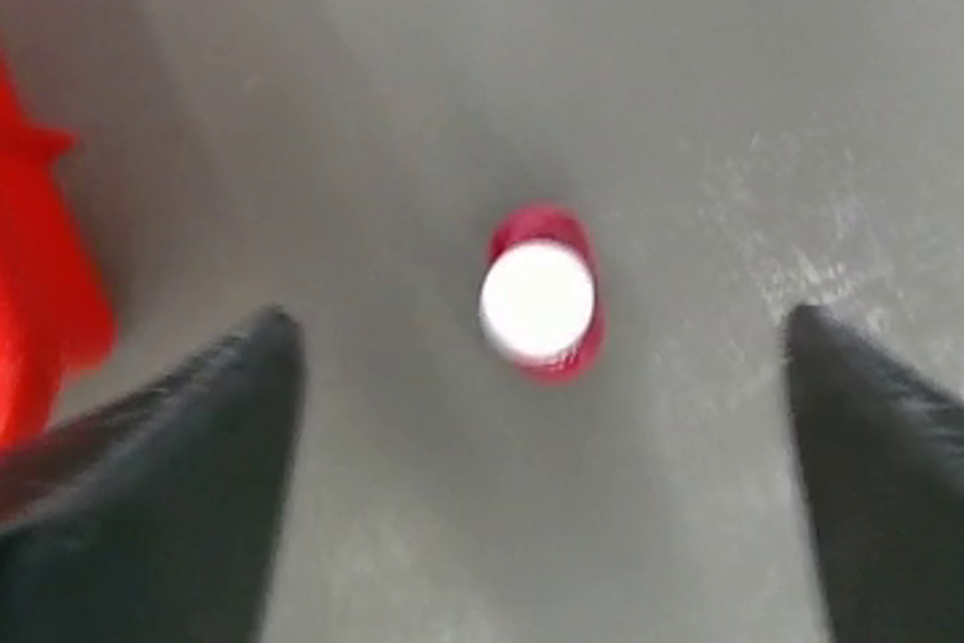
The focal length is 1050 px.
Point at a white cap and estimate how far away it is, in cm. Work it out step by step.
Location: (539, 290)
Opposite edges: (480, 302), (595, 302)
Apparent span = 595 - 480 = 115 px
True span ≈ 1.8 cm
Distance = focal length × true span / apparent span = 1050 × 1.8 / 115 = 16.4 cm
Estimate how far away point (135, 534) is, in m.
0.090
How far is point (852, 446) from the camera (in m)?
0.116
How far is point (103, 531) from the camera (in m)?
0.084
